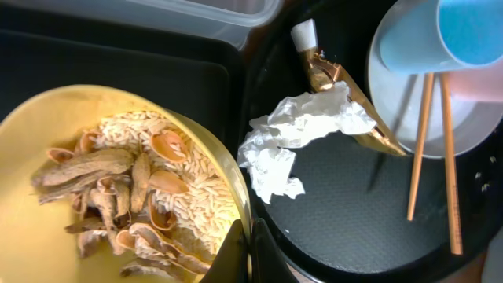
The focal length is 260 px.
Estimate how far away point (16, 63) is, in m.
0.215
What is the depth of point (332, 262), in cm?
29.0
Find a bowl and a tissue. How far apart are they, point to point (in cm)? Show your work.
Bowl: pixel (45, 123), depth: about 11.2 cm
Tissue: pixel (308, 116), depth: about 23.3 cm
Difference in the image plane: about 14.4 cm
Depth difference = 23.3 - 11.2 = 12.1 cm
Straight-line distance = sqrt(difference in the image plane^2 + depth difference^2) = sqrt(14.4^2 + 12.1^2) = 18.8 cm
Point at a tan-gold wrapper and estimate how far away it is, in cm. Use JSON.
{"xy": [325, 73], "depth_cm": 24.8}
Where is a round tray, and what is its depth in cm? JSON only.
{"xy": [348, 239], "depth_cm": 29.2}
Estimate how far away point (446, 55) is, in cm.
20.1
